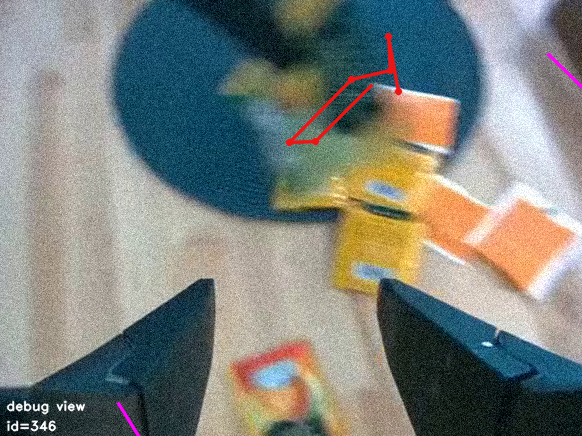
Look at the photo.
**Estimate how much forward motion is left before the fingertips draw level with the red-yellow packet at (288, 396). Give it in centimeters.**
Roughly 14.2 cm ahead of the tips.

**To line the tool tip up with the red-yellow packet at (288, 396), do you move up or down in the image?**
Needs to go down.

